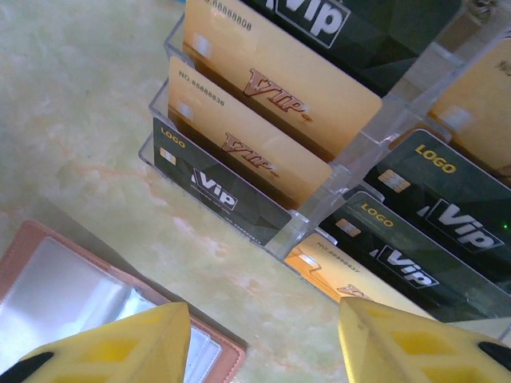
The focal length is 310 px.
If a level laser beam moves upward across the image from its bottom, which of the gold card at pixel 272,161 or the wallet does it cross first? the wallet
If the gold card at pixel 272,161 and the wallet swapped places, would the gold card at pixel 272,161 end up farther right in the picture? no
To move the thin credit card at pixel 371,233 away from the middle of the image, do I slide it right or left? right
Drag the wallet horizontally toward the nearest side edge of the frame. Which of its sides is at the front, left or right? left
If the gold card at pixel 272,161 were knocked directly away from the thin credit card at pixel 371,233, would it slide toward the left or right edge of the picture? left
